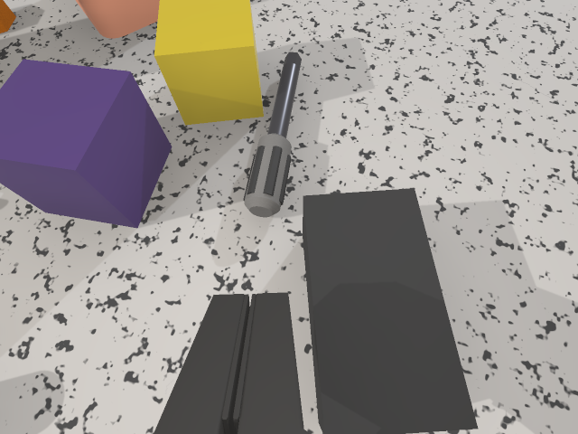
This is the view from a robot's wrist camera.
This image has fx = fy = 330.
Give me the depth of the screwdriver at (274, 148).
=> 15.2 cm
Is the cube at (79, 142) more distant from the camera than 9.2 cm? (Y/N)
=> Y
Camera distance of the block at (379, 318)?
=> 9.9 cm
